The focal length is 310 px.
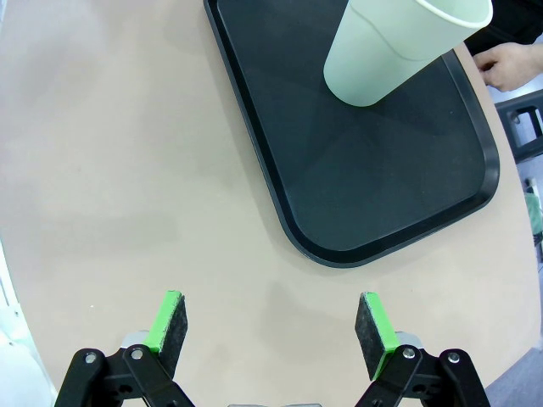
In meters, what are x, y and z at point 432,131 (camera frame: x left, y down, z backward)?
(-0.170, -0.085, -0.290)

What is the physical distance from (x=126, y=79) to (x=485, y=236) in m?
0.42

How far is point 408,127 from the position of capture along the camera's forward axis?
0.29m

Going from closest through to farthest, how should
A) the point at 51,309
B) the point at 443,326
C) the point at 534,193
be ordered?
the point at 51,309 → the point at 443,326 → the point at 534,193

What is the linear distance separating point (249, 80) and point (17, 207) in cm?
27.9

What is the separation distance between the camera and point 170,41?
273mm

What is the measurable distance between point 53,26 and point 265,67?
0.28 metres

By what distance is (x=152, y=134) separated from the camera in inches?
10.47

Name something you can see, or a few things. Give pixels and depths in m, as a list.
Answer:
- tumbler (399, 47): 0.163 m
- tray (382, 187): 0.279 m

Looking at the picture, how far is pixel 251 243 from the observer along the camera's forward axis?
26.9 centimetres

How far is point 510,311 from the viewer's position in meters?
0.29

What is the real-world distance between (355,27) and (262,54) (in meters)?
0.12

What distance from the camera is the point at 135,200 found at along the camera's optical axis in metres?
0.26

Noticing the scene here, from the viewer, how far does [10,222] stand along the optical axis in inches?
9.66

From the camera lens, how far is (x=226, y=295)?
26.3cm

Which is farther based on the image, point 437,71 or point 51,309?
point 437,71

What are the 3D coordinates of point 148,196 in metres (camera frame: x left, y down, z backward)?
(0.112, -0.013, -0.262)

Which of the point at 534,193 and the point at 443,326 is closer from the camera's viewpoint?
the point at 443,326
